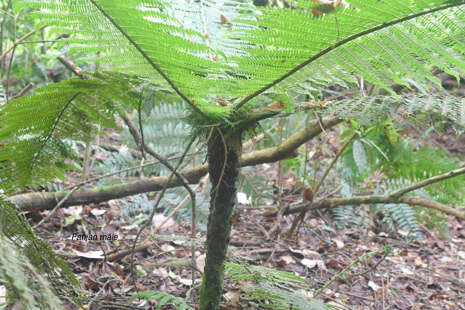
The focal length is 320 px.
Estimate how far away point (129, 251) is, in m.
1.904
